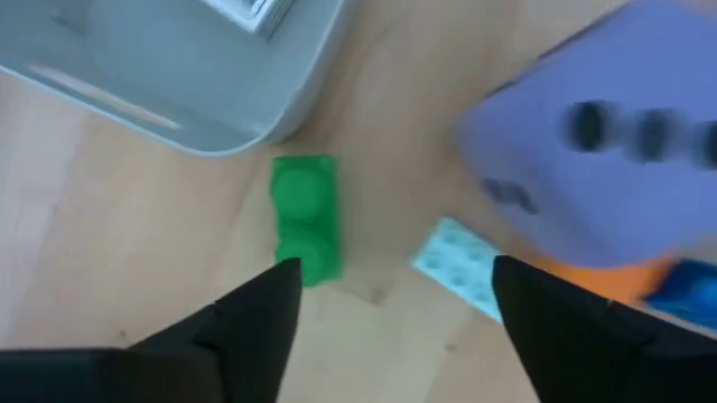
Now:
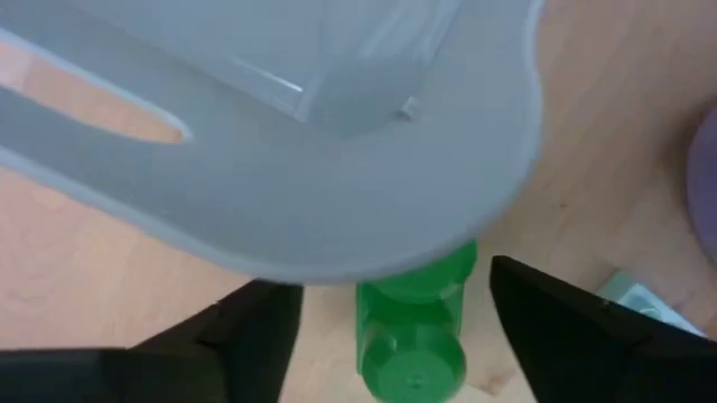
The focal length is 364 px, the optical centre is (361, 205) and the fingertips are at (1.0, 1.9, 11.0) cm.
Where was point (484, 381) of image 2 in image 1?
[371, 296]
